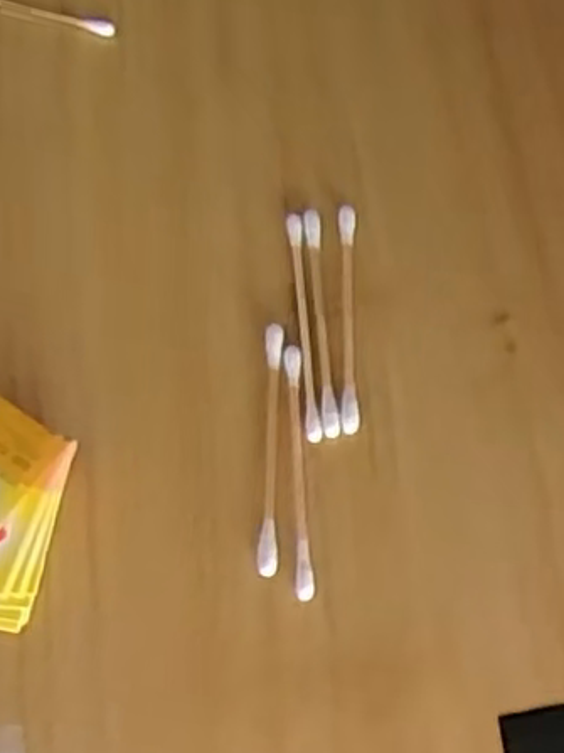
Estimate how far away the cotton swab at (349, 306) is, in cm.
30.8
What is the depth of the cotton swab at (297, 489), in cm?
29.0
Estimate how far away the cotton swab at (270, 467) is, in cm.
29.3
